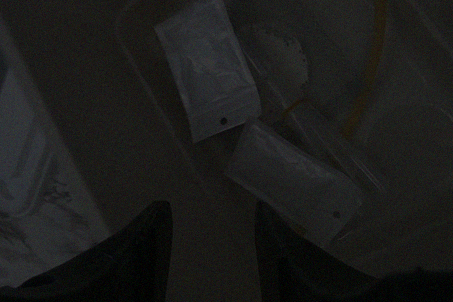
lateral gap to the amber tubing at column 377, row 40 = 10.3 cm right.
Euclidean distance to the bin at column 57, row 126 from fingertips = 10.6 cm.
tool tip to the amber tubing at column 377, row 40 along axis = 13.1 cm.
